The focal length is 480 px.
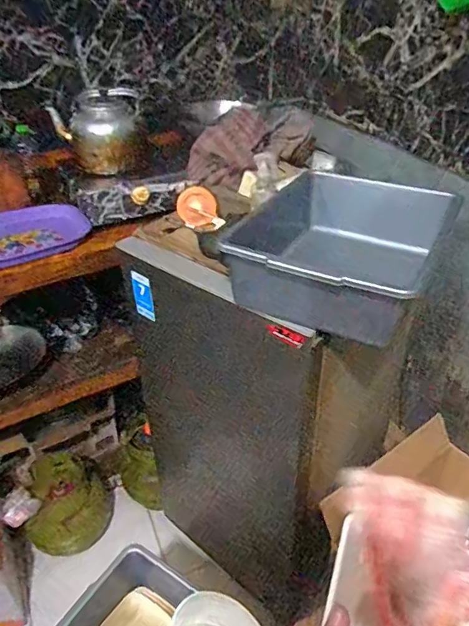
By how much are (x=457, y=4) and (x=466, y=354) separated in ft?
3.002

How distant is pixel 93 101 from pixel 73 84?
1.040ft

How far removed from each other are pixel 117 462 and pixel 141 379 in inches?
11.43

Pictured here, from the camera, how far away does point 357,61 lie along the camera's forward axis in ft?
5.067

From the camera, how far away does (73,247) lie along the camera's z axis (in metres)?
1.336

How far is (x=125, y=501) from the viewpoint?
1617 mm

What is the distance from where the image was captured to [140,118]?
1.461 metres

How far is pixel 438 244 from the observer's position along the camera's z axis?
1.434 meters

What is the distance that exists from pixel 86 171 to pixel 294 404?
0.966m

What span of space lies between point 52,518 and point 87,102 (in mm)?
1271

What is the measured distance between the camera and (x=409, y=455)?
50.31 inches

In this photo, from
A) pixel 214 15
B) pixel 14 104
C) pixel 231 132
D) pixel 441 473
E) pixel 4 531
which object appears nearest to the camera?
pixel 231 132

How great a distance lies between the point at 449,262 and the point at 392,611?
129.2cm

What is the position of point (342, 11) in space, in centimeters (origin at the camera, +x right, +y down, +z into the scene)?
(34.9, -97.6, 154.5)

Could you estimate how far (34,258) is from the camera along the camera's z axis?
4.124 ft

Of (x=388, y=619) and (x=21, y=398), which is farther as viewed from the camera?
(x=21, y=398)

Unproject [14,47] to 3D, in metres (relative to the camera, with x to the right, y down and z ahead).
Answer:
(-0.683, -0.824, 1.480)

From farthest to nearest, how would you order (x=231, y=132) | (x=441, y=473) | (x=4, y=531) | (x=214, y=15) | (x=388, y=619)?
(x=214, y=15) → (x=4, y=531) → (x=441, y=473) → (x=231, y=132) → (x=388, y=619)

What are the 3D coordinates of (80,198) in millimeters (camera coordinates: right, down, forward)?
(-428, -318, 1326)

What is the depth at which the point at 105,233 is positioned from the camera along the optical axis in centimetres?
137.9

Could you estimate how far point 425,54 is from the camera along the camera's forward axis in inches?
50.35

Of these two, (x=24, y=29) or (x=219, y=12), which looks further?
(x=219, y=12)

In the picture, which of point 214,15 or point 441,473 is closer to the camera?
point 441,473
